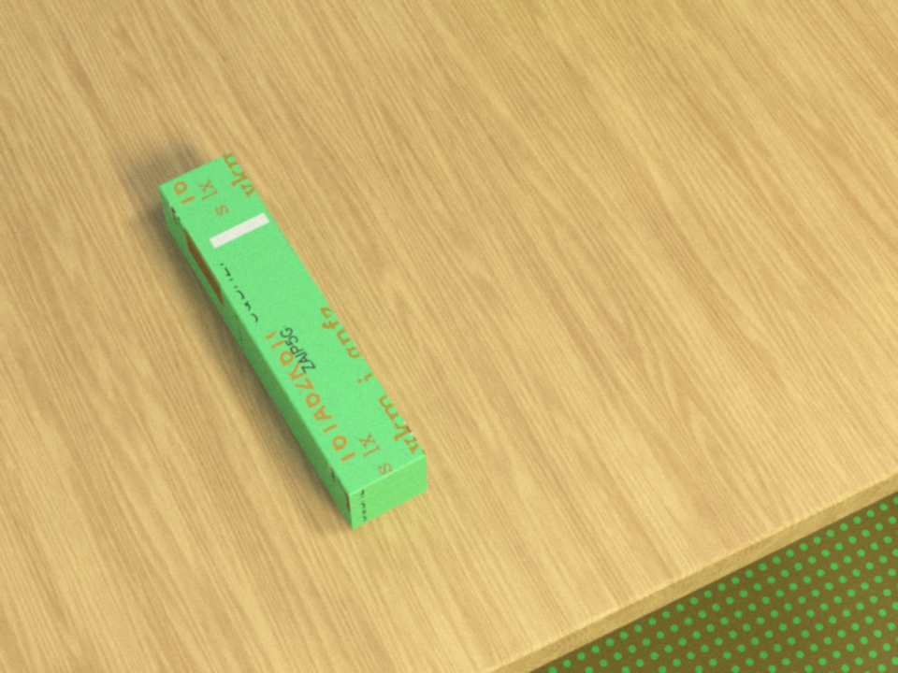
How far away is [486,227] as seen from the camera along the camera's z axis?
1019 millimetres

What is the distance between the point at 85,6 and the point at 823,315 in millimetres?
436

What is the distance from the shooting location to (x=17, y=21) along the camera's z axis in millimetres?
1084

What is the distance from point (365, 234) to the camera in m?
1.017

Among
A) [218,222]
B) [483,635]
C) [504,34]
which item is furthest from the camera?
[504,34]

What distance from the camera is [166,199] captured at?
3.217ft

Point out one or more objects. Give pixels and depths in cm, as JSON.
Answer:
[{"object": "box", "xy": [295, 341], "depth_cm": 94.1}]

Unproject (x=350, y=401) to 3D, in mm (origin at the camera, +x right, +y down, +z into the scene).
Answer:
(-46, 30, 925)

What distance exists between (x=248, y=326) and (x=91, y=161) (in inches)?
6.24

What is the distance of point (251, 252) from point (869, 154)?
0.331m

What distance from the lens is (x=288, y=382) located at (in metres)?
0.930

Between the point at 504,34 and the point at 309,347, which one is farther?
the point at 504,34

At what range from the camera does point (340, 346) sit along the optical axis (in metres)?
0.939

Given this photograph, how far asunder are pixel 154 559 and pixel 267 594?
0.185 ft

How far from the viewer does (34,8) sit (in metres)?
1.089

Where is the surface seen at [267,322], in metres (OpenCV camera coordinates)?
(-0.087, -0.006, 0.946)

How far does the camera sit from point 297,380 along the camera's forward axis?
930mm
